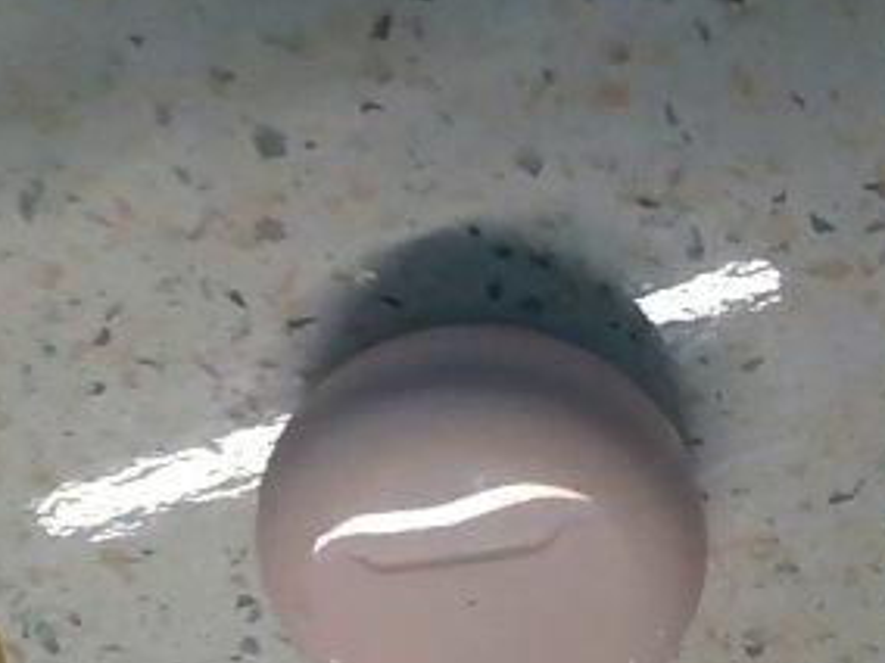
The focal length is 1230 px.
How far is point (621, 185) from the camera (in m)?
0.129
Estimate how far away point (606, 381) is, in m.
0.127
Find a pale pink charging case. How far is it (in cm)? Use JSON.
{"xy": [484, 540], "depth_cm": 12.4}
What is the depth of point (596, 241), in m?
0.132
